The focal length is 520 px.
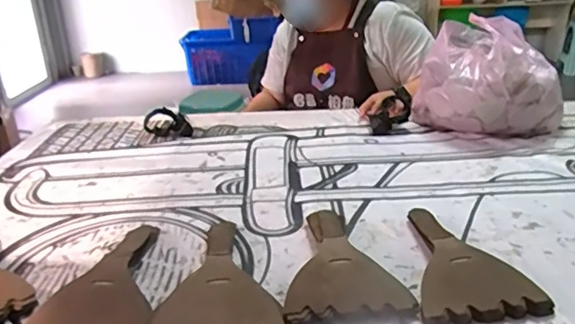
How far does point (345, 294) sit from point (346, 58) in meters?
1.037

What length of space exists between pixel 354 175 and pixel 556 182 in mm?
371

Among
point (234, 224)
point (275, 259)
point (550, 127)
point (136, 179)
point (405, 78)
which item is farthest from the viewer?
point (405, 78)

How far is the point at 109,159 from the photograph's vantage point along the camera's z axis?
116.6 cm

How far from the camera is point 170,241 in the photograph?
80.6cm

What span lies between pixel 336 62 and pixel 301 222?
2.733ft

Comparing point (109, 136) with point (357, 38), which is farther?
point (357, 38)

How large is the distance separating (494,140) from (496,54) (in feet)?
0.638

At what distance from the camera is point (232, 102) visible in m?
2.813

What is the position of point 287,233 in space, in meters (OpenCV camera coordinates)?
(0.000, 0.114, 0.828)

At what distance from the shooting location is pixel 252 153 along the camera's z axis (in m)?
1.152

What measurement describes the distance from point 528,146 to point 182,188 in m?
0.745

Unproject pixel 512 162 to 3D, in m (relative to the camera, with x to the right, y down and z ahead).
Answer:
(0.456, 0.001, 1.049)

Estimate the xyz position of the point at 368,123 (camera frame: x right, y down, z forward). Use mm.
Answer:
(204, -97, 1305)

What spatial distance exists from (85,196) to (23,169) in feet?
0.813

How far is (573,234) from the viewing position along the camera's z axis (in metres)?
0.789

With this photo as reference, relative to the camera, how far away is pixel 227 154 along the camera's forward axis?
1.156 metres

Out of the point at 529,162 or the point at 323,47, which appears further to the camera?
the point at 323,47

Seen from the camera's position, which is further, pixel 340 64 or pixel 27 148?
pixel 340 64

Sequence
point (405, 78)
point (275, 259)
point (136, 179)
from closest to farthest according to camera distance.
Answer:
1. point (275, 259)
2. point (136, 179)
3. point (405, 78)

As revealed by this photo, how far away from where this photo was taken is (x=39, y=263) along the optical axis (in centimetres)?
75.9

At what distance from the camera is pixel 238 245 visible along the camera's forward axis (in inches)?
31.13

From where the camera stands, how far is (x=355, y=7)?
1647 millimetres
